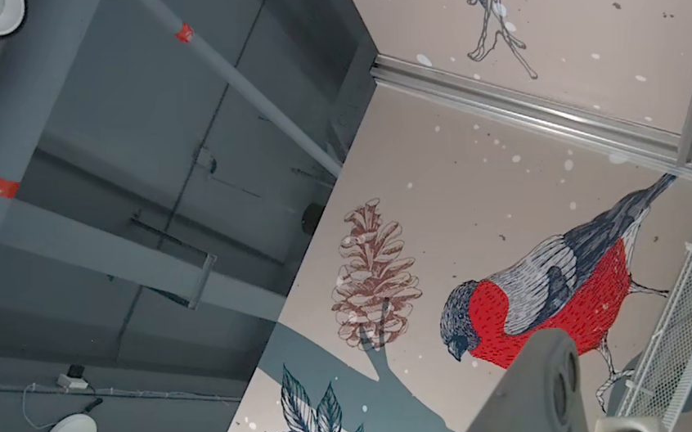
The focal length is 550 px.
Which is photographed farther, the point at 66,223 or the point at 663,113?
the point at 66,223

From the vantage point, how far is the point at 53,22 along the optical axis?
1.714 metres

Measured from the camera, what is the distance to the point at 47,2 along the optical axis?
1708mm

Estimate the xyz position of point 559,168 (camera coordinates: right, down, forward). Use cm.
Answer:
(33.0, -6.3, 83.9)

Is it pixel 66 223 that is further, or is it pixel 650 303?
pixel 66 223

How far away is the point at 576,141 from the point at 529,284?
0.214 meters

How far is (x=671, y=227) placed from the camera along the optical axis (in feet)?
2.448

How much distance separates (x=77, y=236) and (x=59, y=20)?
0.832 m

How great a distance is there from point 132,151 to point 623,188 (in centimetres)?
269.2

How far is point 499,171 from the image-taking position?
88.0 centimetres

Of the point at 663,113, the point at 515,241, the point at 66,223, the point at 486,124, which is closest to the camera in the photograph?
the point at 663,113

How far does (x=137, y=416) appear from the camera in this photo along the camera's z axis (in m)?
2.756

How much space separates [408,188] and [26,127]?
1.276 meters

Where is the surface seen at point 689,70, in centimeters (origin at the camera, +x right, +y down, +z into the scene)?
(39.9, -15.3, 63.7)

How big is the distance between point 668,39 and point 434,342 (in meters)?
0.488

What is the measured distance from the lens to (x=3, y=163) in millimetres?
1675

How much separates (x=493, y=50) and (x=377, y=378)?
0.497m

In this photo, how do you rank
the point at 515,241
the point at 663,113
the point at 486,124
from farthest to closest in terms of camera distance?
the point at 486,124 → the point at 515,241 → the point at 663,113

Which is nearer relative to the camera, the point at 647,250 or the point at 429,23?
the point at 647,250

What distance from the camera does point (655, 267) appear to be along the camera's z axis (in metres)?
0.740

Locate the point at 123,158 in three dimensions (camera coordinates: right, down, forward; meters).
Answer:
(-1.122, -0.248, 2.985)

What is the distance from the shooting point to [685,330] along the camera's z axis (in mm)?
649

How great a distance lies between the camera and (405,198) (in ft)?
3.094
